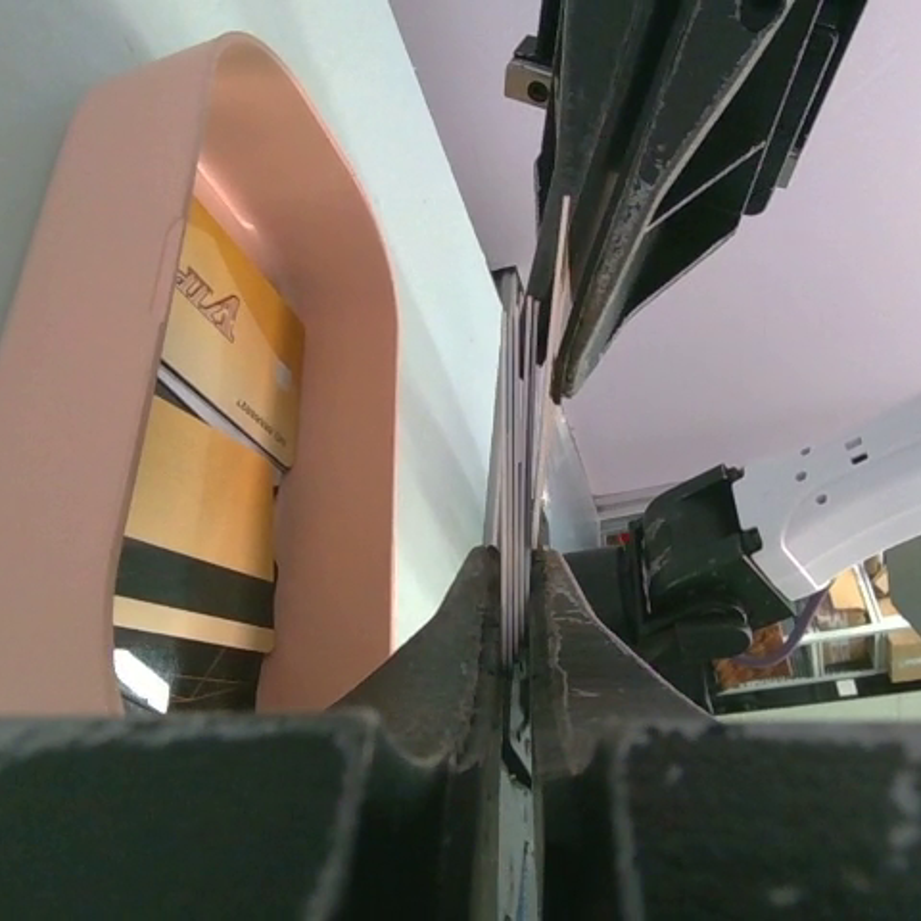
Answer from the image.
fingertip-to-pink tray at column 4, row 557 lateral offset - 7.9 cm to the left
